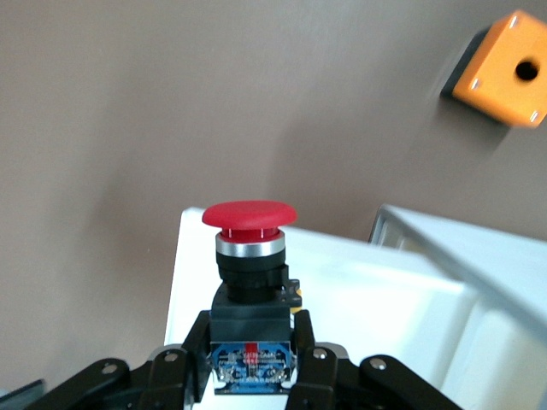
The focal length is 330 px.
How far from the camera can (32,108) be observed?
393mm

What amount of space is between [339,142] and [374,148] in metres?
0.041

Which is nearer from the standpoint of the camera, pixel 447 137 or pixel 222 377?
pixel 222 377

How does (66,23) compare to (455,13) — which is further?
(66,23)

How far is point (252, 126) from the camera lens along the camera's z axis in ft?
1.254

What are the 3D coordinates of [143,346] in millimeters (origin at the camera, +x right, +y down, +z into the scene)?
(-186, 196, 460)

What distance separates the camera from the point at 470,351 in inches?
10.02

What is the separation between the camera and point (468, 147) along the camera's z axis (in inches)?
14.55

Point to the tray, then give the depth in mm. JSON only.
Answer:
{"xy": [384, 295], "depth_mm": 249}

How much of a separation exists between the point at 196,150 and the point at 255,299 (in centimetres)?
28.7

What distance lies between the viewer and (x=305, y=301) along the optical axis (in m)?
0.260

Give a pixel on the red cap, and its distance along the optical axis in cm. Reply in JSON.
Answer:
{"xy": [248, 213], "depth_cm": 13.8}

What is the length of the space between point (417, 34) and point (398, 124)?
3.68 inches

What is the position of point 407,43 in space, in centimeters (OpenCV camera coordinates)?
(14.0, -17.4, 35.0)

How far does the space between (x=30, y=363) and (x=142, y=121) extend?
394 mm

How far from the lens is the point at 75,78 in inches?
15.02

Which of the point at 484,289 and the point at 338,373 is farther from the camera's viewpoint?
the point at 484,289

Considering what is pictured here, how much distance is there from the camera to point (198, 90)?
1.235ft

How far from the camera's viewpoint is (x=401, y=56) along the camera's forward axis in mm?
353
